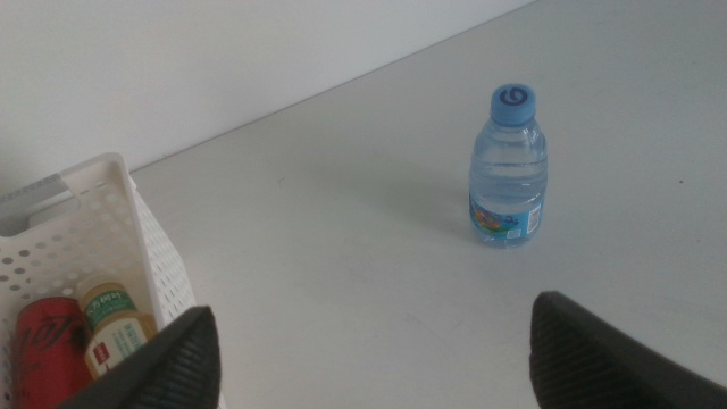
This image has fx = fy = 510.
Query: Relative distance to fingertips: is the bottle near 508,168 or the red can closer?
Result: the bottle
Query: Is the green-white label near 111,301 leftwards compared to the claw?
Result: yes
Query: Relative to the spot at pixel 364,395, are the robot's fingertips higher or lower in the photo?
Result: higher
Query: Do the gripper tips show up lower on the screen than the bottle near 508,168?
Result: yes
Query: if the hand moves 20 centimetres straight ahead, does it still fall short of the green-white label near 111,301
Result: yes
